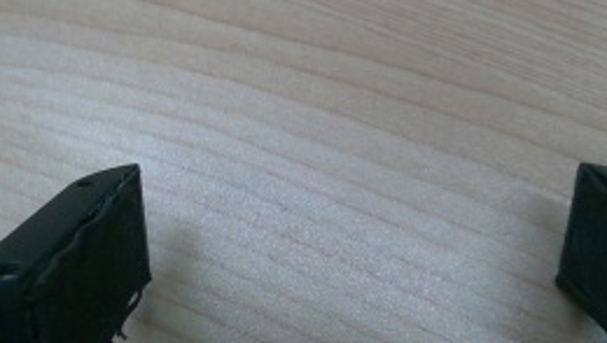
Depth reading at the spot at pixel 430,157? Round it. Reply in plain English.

The camera is 0.11 meters from the spot at pixel 430,157.

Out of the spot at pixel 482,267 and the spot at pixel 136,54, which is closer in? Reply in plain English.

I'd say the spot at pixel 482,267.

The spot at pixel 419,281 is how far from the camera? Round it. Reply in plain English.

The spot at pixel 419,281 sits about 0.10 meters away.

